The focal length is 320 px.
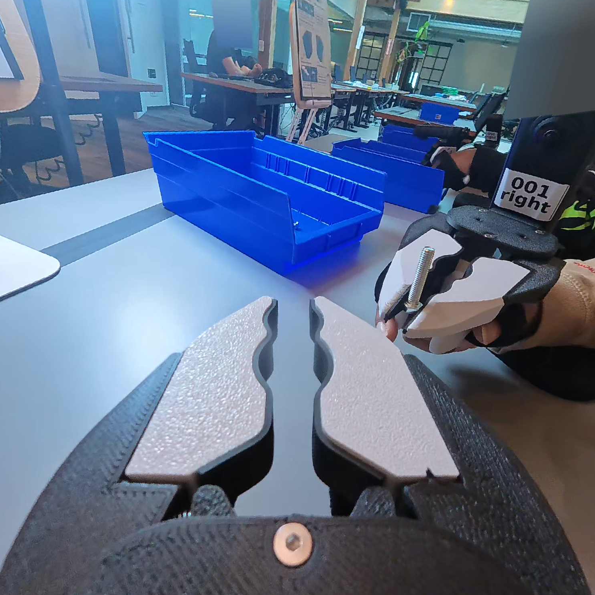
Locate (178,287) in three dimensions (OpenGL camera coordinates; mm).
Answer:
(-130, 10, -354)

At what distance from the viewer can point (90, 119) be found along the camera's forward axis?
144.10 inches

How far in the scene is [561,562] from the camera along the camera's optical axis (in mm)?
49

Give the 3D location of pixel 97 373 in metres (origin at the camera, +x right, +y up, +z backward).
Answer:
(-0.154, -0.059, -0.243)

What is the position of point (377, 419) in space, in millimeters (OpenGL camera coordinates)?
(19, -29, -74)

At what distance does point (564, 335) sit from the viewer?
288 millimetres

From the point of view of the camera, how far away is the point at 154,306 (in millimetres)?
319

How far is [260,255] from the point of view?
41.1cm

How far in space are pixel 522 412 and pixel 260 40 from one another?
19.441ft

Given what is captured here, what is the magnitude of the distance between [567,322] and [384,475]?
0.309m

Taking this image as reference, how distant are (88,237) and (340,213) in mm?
359

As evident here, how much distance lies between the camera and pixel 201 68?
12.510 ft

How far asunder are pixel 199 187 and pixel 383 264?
0.273 meters

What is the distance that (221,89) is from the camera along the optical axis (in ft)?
10.456

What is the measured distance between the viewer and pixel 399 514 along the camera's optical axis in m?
0.060

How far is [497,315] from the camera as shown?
177 millimetres

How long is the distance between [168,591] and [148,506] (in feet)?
0.054
